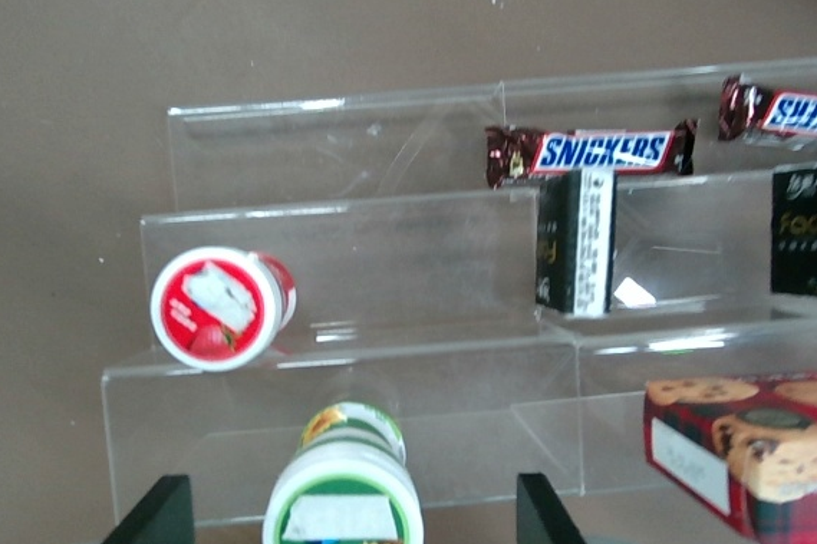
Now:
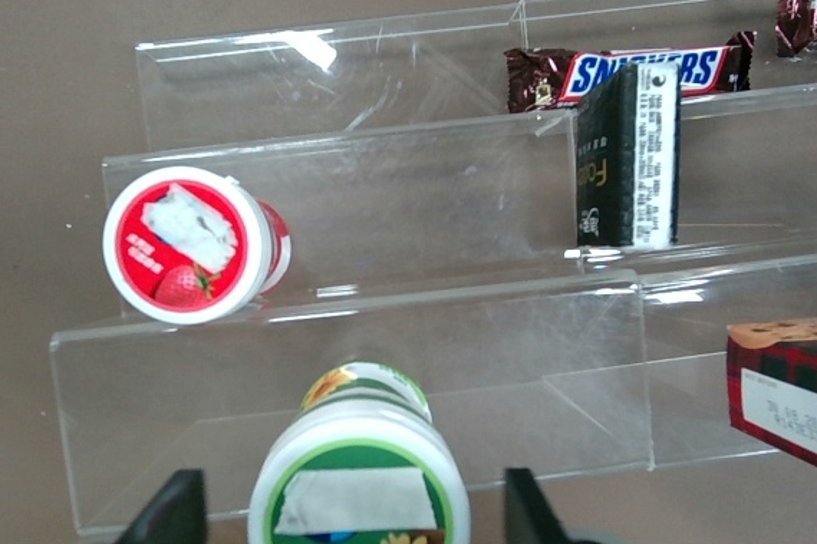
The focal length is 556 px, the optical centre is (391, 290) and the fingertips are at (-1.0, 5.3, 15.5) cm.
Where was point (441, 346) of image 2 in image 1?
[416, 389]
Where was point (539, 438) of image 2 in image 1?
[491, 466]
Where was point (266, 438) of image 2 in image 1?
[272, 459]
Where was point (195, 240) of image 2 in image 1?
[223, 306]
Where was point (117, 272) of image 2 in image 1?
[160, 328]
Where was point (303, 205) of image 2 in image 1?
[307, 262]
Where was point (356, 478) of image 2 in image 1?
[341, 502]
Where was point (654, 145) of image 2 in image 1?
[592, 234]
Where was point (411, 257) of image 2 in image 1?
[397, 308]
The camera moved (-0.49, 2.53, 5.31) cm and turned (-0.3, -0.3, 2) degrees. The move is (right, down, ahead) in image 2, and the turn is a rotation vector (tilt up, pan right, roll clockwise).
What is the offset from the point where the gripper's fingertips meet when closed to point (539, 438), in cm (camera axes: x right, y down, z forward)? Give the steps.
In image 1: (491, 466)
Lens distortion: small
With the camera's turn undone = (491, 466) rotated by (0.3, 0.3, -2) degrees = (500, 459)
Parallax in x = 500 - 539 = -39 px
Pixels from centre = 500 - 391 = 109 px
Depth = (focal length · move right - pixels from centre · move ahead) / parallax = (556 · (-0.49) - 109 · 5.31) / (-39) = (-272.44 - 578.79) / (-39) = -851.23 / (-39) = 21.8 cm
Right of the camera = (x - centre x) · depth / focal length = (539 - 391) · 21.8 / 556 = 5.8 cm
Down from the camera = (y - centre y) · depth / focal length = (438 - 290) · 21.8 / 556 = 5.8 cm
Offset = (right, down, depth) - fingertips = (5.8, 5.8, 21.8) - (-1.0, 5.3, 15.5) = (6.8, 0.5, 6.3) cm
Is that point where the fingertips would close? no
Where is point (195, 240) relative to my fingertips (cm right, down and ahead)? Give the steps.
In image 1: (223, 306)
Lens distortion: small
With the camera's turn undone = (223, 306) rotated by (0.3, 0.3, -2) degrees = (227, 309)
Parallax in y = 309 - 240 = 69 px
Pixels from centre = 309 - 290 = 19 px
Depth = (focal length · move down - pixels from centre · move ahead) / parallax = (556 · 2.53 - 19 · 5.31) / 69 = (1406.68 - 100.89) / 69 = 1305.79 / 69 = 18.9 cm
Right of the camera = (x - centre x) · depth / focal length = (195 - 391) · 18.9 / 556 = -6.7 cm
Down from the camera = (y - centre y) · depth / focal length = (240 - 290) · 18.9 / 556 = -1.7 cm
Offset = (right, down, depth) - fingertips = (-6.7, -1.7, 18.9) - (-1.0, 5.3, 15.5) = (-5.7, -7.0, 3.4) cm
Is that point where the fingertips would close? no
